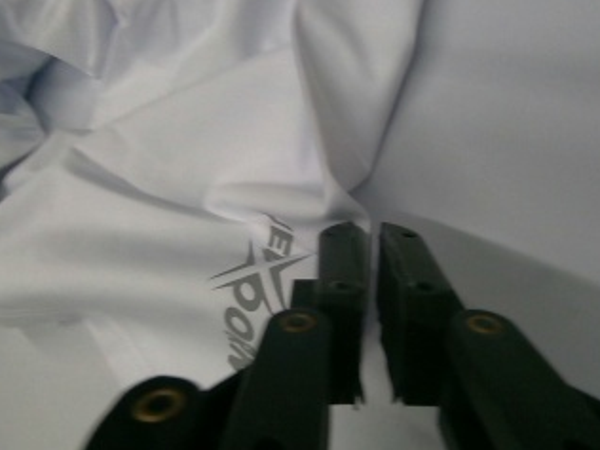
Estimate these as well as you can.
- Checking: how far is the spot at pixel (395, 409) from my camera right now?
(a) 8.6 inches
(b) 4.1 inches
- b
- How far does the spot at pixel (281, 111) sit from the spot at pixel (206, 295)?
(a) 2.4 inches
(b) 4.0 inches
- a
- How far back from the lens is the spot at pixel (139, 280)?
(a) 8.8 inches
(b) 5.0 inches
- b
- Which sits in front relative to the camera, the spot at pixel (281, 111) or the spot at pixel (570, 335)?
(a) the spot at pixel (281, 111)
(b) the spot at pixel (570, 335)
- b
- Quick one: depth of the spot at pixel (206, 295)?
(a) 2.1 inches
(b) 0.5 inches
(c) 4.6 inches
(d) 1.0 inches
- c
